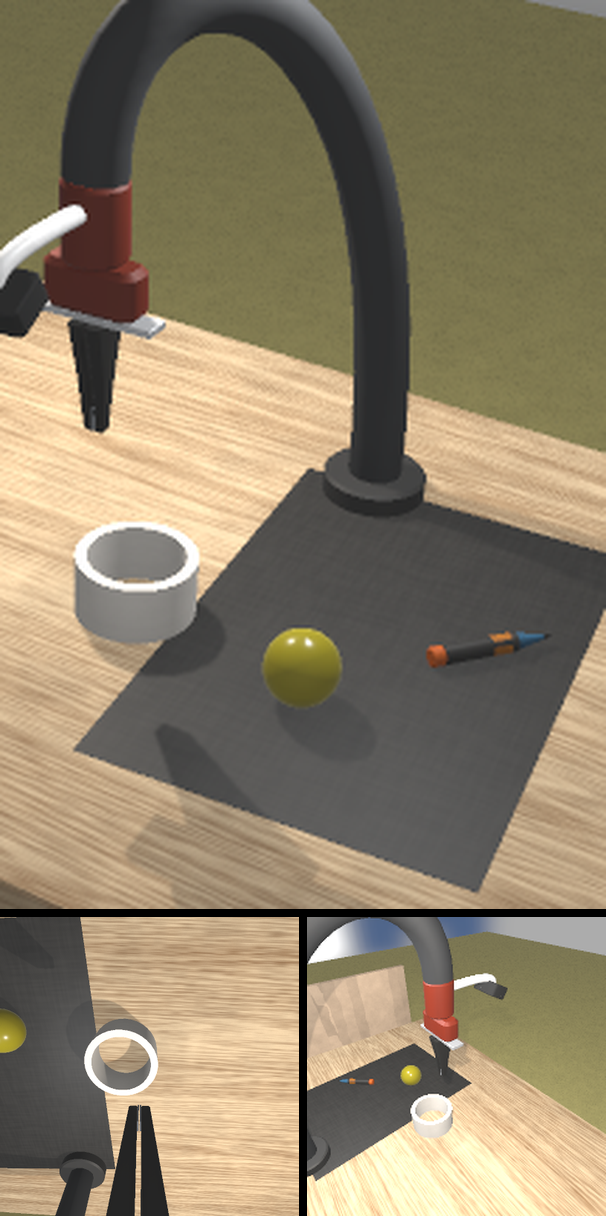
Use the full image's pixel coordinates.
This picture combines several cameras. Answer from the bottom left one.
**If I drew a straight line from pixel 193,1139 to the ball @ 0,1030, how long would it be?
Options: 0.681 metres | 1.340 metres | 0.346 metres**
0.346 metres

**Of the ball @ 0,1030 and pixel 51,1006, which sits deeper in the scene?
Options: the ball @ 0,1030 | pixel 51,1006**
pixel 51,1006

**Let me check the distance from pixel 185,1206 to pixel 233,1180.
Options: 0.131 metres | 0.087 metres**
0.131 metres

**Out of pixel 233,1180 and pixel 119,923, which one is the farther away?
Options: pixel 233,1180 | pixel 119,923**
pixel 233,1180

